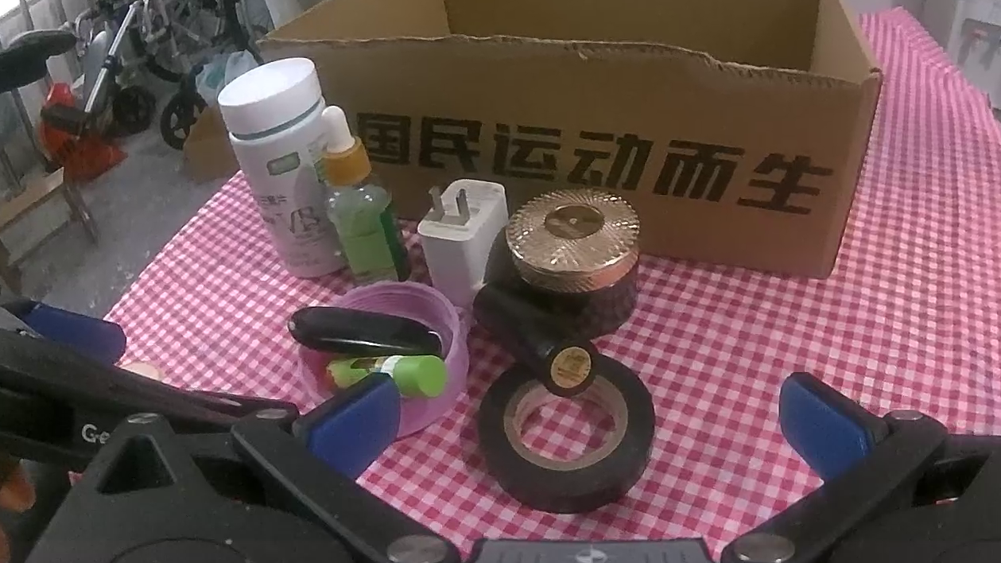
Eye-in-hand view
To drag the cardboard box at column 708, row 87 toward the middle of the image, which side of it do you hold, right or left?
left
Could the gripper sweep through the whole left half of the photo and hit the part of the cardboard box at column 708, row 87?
no
